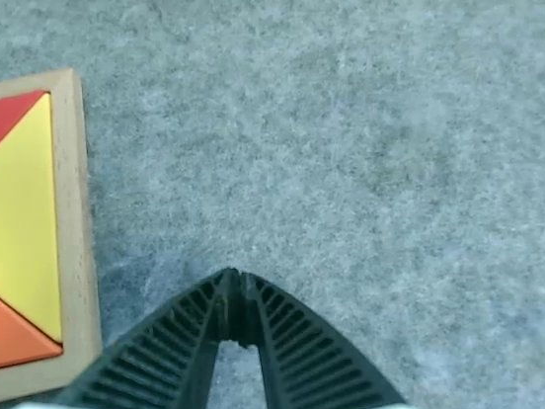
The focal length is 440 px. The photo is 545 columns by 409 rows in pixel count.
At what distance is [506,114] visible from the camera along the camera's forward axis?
0.572 ft

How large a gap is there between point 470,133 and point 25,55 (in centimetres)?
18.8

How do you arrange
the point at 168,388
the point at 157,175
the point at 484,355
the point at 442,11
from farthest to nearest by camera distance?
1. the point at 442,11
2. the point at 157,175
3. the point at 484,355
4. the point at 168,388

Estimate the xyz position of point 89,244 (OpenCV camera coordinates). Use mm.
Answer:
(-66, 14, 159)

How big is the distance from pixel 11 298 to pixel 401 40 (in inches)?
6.96

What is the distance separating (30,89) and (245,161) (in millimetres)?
91

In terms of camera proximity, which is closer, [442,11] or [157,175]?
[157,175]

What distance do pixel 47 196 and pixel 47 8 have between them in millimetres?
98

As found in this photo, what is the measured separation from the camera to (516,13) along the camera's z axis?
19.0 centimetres

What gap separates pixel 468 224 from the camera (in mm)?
161

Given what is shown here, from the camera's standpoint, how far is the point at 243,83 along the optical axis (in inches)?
7.21

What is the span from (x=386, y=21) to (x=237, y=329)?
0.475 feet

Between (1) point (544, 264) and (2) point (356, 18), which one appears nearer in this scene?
(1) point (544, 264)

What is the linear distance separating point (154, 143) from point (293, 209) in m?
0.06

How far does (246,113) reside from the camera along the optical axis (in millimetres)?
178

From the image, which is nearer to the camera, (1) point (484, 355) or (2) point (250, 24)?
(1) point (484, 355)

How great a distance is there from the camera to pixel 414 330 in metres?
0.15

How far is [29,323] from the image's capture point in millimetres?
144

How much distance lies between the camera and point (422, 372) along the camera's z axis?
5.72 inches

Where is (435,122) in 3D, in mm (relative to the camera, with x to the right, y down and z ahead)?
(64, -32, 174)

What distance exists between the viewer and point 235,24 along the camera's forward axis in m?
0.19

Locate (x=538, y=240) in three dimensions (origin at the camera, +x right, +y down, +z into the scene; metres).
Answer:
(0.093, 0.013, 0.158)

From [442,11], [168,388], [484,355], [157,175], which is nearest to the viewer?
[168,388]
